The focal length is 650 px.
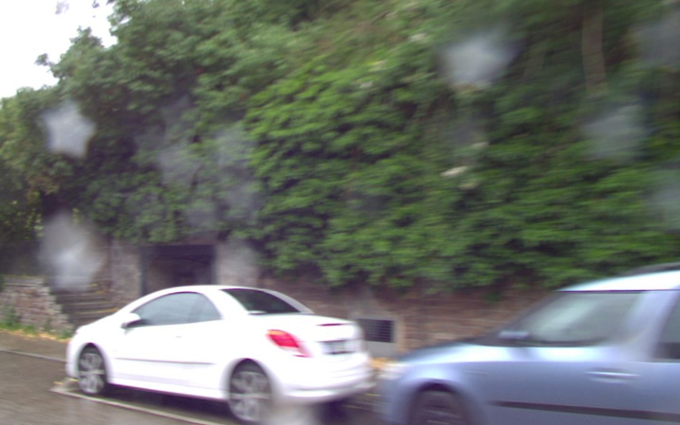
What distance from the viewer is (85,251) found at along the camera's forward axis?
15954mm

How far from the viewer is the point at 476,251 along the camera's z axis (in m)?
9.48

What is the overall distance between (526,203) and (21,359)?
11.0m

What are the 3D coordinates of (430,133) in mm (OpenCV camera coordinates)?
(1284, -1114, 10043)

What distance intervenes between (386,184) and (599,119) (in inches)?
118

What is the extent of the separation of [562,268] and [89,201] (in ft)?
33.0

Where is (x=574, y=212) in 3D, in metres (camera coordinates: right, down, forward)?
(2.90, 0.02, 8.84)

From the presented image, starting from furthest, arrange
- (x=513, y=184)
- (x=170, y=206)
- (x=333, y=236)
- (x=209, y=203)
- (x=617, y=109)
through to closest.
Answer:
1. (x=170, y=206)
2. (x=209, y=203)
3. (x=333, y=236)
4. (x=513, y=184)
5. (x=617, y=109)

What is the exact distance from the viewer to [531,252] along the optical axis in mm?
9145

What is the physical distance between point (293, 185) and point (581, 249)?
441 centimetres

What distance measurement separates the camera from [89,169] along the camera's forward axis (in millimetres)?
14248

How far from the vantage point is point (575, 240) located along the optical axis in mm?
8858

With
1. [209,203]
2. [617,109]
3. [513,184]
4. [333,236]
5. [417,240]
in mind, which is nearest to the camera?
[617,109]

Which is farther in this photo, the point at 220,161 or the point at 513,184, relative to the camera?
the point at 220,161

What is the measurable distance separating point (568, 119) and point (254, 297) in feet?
21.1

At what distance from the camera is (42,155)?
1362cm

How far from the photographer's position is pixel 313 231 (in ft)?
35.9

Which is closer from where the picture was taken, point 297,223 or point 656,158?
point 656,158

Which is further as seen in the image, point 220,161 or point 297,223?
point 220,161

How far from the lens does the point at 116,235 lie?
47.1 ft

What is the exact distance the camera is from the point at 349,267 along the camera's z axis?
34.5 ft

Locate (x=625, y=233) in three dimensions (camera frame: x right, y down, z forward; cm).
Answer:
(335, 27, 847)

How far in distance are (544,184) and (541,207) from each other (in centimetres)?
29
